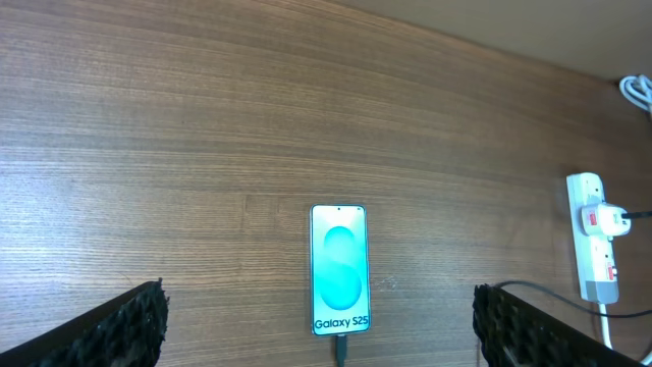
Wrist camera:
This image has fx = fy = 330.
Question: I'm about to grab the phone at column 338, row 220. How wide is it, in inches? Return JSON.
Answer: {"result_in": 3}

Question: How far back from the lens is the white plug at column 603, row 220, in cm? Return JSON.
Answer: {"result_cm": 49}

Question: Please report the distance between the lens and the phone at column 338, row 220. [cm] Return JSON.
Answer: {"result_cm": 39}

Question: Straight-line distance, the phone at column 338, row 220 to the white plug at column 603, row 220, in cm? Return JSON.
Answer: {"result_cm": 41}

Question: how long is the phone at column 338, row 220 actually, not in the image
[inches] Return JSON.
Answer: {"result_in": 6}

